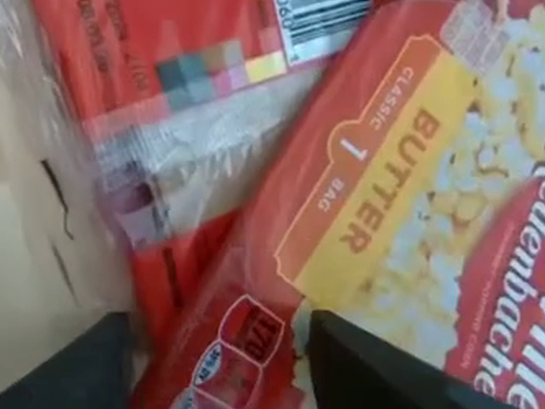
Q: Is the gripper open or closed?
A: It is open.
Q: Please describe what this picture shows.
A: The picture shows a close view of a red and yellow package of butter popcorn beside another red package with a barcode and some clear plastic wrapping, with two dark, blurred gripper fingers at the bottom edge.
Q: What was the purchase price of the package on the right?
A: Cannot be determined from the photo.
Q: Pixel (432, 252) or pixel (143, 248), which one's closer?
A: pixel (143, 248)
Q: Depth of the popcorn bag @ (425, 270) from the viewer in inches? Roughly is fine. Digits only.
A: 5
